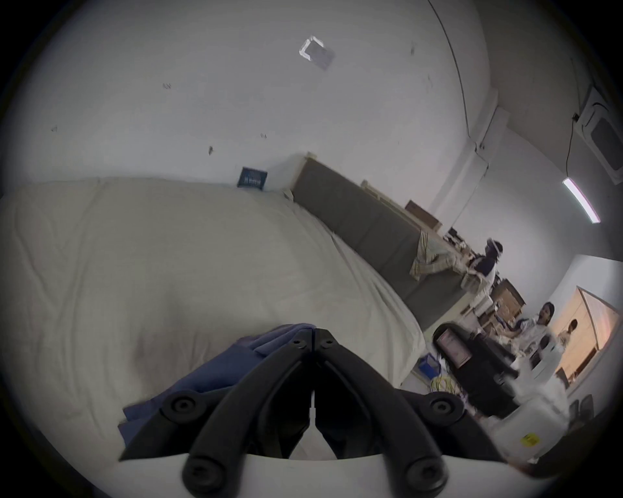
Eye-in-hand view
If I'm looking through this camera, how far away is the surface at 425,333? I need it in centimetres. Approximately 64.3 centimetres.
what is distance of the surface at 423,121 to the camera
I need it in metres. Approximately 1.604 metres.
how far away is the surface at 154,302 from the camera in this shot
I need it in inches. Approximately 11.4 inches.
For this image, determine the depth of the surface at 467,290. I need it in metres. Approximately 0.507 metres.
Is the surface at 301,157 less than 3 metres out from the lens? Yes.
